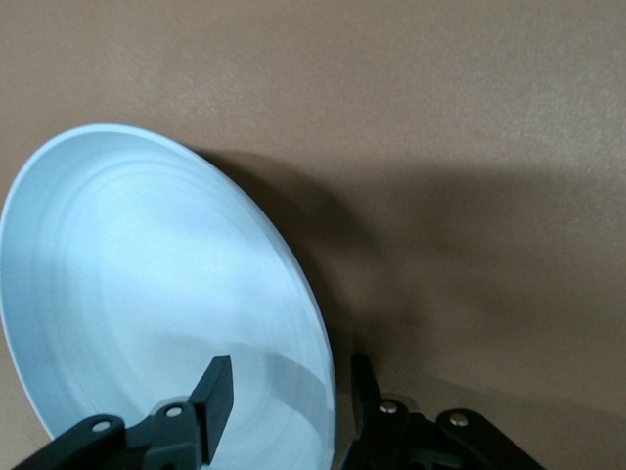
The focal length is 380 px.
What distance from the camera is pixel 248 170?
0.529ft

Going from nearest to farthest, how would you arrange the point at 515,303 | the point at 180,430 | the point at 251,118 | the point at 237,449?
the point at 180,430
the point at 515,303
the point at 251,118
the point at 237,449

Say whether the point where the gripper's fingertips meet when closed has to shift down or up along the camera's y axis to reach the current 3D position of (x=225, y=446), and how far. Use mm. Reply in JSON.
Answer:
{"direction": "down", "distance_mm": 45}

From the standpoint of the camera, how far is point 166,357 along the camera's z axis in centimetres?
19.9

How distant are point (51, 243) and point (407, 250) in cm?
18.6

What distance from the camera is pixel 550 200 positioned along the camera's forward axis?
0.118 meters

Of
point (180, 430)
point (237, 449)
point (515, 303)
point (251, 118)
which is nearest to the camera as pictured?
point (180, 430)

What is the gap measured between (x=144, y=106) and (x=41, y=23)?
0.269ft

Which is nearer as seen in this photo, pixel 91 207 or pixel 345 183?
pixel 345 183

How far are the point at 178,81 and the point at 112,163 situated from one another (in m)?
0.048

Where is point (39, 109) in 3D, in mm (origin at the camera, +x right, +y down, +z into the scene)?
(-154, -71, 209)

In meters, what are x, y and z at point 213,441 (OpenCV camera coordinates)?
(-0.036, 0.072, 0.131)

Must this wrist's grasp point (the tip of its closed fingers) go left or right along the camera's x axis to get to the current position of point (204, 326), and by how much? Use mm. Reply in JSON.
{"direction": "left", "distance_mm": 43}

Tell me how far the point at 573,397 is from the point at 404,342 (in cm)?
5.7

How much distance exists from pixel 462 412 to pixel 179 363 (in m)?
0.145

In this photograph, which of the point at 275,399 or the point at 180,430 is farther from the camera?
the point at 275,399

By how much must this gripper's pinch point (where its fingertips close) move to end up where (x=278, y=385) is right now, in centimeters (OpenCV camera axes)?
(-0.6, 0.7, 0.7)

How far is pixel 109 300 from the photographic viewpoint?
8.22 inches

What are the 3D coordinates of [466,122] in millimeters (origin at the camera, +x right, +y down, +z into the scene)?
(50, -38, 125)

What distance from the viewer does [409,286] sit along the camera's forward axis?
0.464ft

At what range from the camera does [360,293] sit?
15.0 centimetres

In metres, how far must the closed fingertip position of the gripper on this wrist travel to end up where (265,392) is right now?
0.021

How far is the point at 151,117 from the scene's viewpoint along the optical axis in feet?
0.584

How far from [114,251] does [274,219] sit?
0.324 feet

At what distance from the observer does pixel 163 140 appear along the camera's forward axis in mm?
146

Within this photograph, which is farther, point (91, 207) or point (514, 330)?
point (91, 207)

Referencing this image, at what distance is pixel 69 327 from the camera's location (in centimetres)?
21.5
